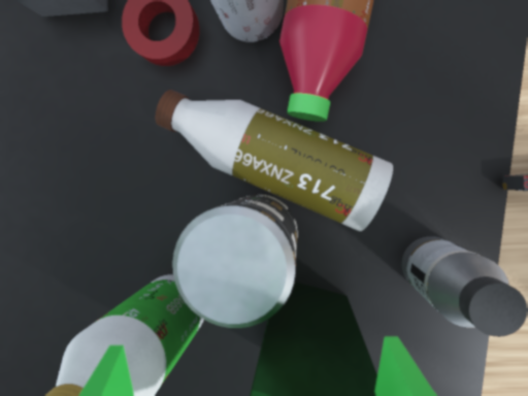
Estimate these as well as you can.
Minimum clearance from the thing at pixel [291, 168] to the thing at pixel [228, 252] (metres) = 0.005 meters
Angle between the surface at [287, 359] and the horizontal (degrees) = 90 degrees
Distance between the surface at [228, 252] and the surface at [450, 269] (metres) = 0.140 meters
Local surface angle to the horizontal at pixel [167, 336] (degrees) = 90 degrees
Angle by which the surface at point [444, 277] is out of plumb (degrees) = 27 degrees
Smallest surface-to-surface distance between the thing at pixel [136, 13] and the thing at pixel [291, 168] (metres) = 0.031 meters
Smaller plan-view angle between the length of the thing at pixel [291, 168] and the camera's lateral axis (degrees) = 23 degrees
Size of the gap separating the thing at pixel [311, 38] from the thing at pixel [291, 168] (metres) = 0.004 meters
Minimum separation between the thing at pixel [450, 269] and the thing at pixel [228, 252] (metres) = 0.089 meters
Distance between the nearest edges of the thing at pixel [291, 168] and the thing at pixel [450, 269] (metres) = 0.047 meters
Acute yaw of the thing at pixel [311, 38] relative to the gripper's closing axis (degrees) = 78 degrees
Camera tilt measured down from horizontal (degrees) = 83 degrees
